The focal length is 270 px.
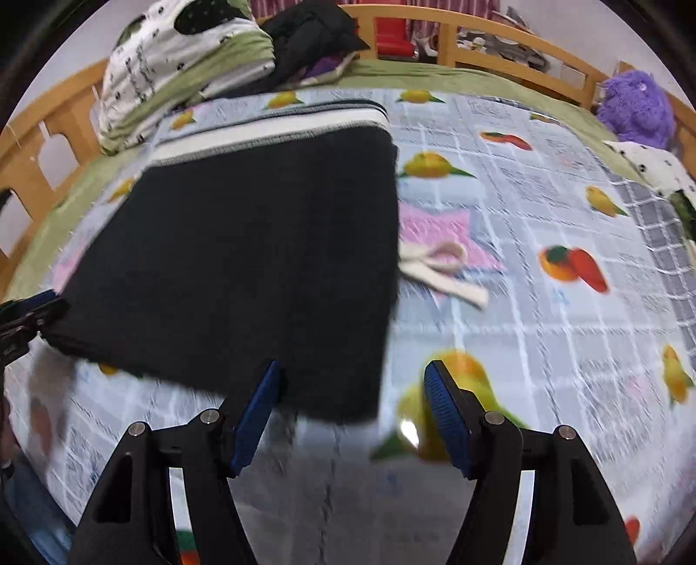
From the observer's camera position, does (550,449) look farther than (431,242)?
No

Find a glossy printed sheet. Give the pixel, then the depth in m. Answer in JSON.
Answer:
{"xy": [543, 304], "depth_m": 0.154}

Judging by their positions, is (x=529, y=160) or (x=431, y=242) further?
(x=529, y=160)

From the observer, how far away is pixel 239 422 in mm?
72

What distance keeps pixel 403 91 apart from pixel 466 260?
0.398m

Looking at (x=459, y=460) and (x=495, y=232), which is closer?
(x=459, y=460)

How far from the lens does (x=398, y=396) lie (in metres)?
0.131

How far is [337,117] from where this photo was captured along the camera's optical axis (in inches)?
7.46

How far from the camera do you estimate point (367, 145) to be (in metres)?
0.167

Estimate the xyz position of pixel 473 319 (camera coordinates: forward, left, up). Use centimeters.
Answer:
(15.3, -7.4, -1.4)

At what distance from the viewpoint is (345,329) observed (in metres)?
0.127

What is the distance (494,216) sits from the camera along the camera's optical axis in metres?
0.207

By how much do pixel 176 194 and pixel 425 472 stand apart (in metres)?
0.275

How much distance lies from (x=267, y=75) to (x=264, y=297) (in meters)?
0.600

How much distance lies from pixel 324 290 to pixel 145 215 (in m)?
0.203

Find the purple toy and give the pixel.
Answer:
(635, 109)

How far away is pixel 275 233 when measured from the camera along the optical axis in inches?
6.09

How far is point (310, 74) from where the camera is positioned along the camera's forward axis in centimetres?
47.4

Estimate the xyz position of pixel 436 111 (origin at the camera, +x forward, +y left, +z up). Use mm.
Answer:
(332, -130, 288)
